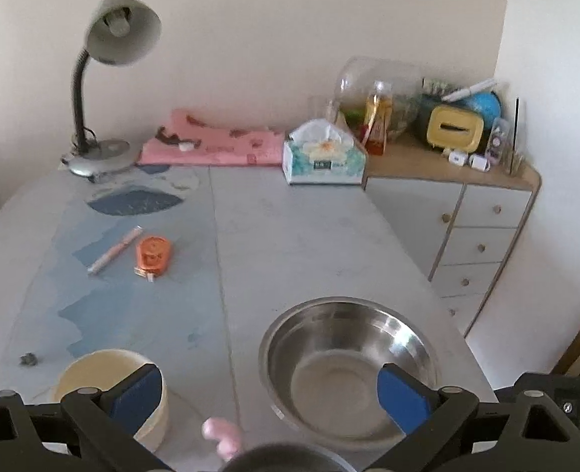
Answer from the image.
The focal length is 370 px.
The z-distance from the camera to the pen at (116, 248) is 53.5cm.
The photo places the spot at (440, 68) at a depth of 105.3cm.
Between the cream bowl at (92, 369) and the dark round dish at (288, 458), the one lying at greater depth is the cream bowl.
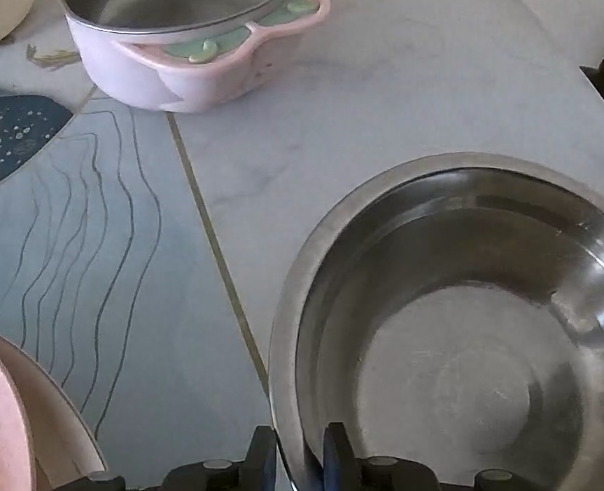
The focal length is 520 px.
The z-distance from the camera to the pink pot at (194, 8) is 29.2cm.
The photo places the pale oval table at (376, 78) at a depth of 31.2cm.
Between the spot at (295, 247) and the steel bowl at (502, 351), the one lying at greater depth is the spot at (295, 247).
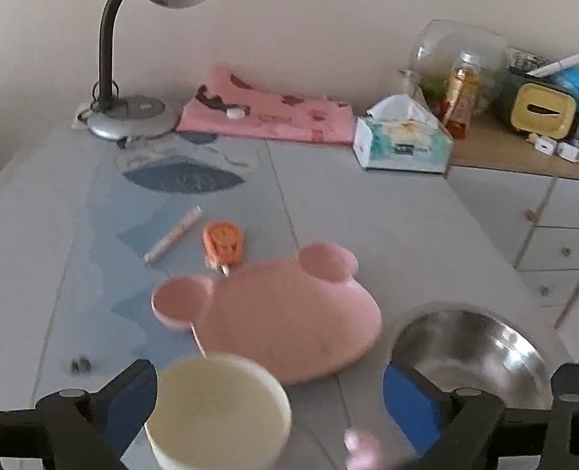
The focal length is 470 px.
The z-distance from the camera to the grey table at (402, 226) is 69.0cm.
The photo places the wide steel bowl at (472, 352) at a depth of 46.8cm.
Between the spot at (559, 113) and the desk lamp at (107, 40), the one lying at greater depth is the spot at (559, 113).
